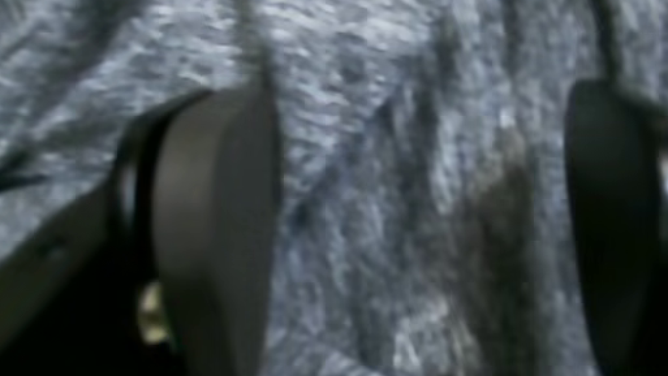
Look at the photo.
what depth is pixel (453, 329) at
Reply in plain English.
Roughly 14.3 cm.

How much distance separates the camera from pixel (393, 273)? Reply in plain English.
Maybe 14.5 cm.

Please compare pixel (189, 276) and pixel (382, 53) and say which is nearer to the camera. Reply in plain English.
Pixel (189, 276).

